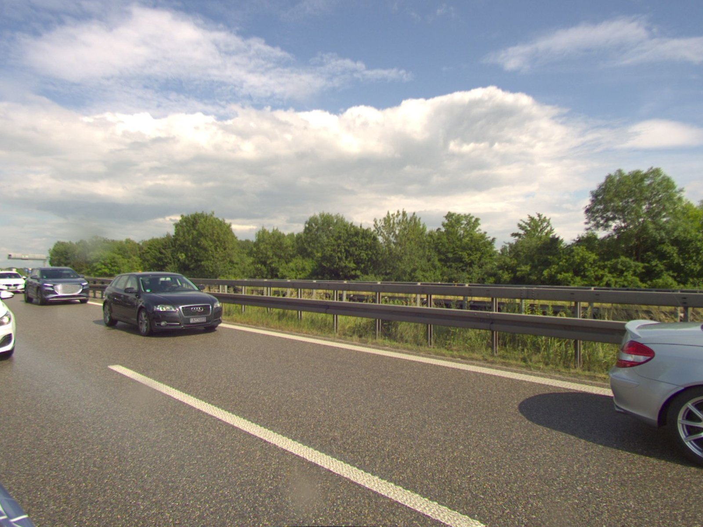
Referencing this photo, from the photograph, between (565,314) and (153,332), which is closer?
(565,314)

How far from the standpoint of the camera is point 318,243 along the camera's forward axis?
5207 centimetres

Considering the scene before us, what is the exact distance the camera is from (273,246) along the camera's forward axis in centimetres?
5594

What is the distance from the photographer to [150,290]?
40.5 ft

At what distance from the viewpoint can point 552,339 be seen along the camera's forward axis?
7.81 meters

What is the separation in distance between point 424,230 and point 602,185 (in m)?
23.1

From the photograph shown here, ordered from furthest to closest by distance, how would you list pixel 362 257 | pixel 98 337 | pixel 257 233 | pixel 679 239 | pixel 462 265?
pixel 257 233 > pixel 362 257 > pixel 462 265 > pixel 679 239 > pixel 98 337

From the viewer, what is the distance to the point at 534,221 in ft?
148

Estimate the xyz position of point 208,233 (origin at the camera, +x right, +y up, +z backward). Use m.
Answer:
(-21.78, 4.43, -65.51)

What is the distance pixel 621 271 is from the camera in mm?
28569

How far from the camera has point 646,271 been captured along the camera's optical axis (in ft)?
92.7

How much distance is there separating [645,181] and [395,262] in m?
21.5

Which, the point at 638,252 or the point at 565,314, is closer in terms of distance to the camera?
the point at 565,314

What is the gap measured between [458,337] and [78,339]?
26.3 ft

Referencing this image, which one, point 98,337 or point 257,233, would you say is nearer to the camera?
point 98,337

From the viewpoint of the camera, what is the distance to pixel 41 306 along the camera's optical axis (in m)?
18.3

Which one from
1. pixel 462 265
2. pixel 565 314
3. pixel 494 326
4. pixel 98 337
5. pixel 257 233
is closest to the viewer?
pixel 494 326

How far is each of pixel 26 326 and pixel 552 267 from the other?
98.8 ft

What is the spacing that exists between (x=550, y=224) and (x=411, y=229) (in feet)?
46.4

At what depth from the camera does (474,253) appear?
41.2 m

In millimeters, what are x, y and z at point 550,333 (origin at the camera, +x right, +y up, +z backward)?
(2978, -1029, -6746)

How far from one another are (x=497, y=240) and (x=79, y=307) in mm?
32106

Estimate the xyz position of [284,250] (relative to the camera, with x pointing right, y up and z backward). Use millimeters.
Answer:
(-8547, 1654, -55408)
